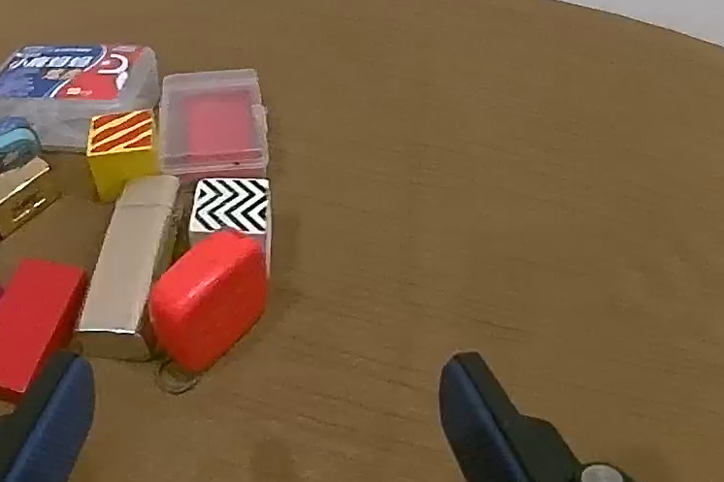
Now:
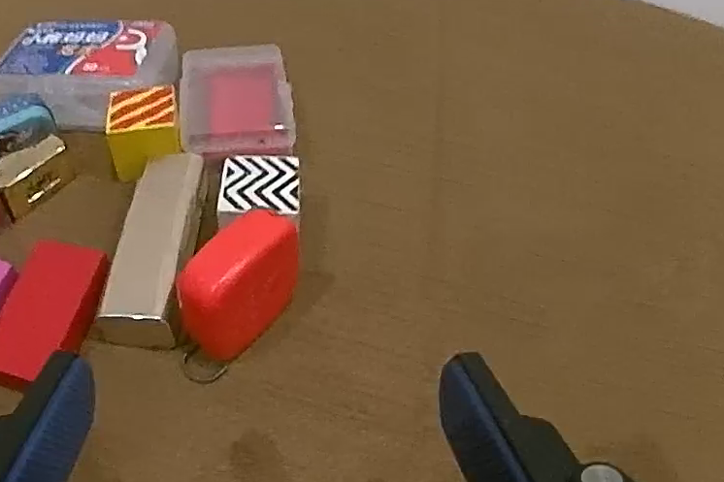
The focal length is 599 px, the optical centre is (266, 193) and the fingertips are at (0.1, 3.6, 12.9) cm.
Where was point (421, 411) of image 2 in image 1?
[401, 419]
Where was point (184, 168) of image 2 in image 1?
[161, 189]
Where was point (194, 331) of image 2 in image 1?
[167, 344]
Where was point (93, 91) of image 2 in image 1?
[76, 114]
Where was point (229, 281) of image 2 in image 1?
[198, 297]
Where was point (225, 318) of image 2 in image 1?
[195, 332]
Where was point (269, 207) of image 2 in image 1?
[237, 227]
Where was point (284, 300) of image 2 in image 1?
[254, 315]
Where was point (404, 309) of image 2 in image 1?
[378, 320]
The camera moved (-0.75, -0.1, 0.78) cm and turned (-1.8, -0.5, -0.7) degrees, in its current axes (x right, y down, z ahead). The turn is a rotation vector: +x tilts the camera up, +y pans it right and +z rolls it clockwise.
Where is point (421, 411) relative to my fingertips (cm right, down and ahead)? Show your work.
In image 1: (401, 419)
Lens distortion: too large to triangulate
Estimated depth ≈ 19.4 cm
Right of the camera ≈ 5.4 cm
Down from the camera ≈ 7.6 cm
Offset = (right, down, depth) − fingertips = (5.4, 7.6, 19.4) − (0.1, 3.6, 12.9) = (5.3, 4.0, 6.5) cm
Between the fingers? no
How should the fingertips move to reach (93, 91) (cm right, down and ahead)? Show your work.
In image 1: (76, 114)
Lens distortion: small
With the camera's turn undone = (76, 114) rotated by (1.8, 0.5, 0.7) degrees = (82, 93)
Shift in x = 82 − 93 = -11 px
Pixels from centre = 82 − 266 = -184 px
Depth = (focal length × move right − pixels from centre × move ahead) ÷ shift = (599 × (-0.75) − (-184) × 0.78) ÷ (-11) = (-449.25 − (-143.52)) ÷ (-11) = -305.73 ÷ (-11) = 27.8 cm
Right of the camera ≈ -8.3 cm
Down from the camera ≈ -4.9 cm
Offset = (right, down, depth) − fingertips = (-8.3, -4.9, 27.8) − (0.1, 3.6, 12.9) = (-8.4, -8.5, 14.9) cm
Between the fingers? no
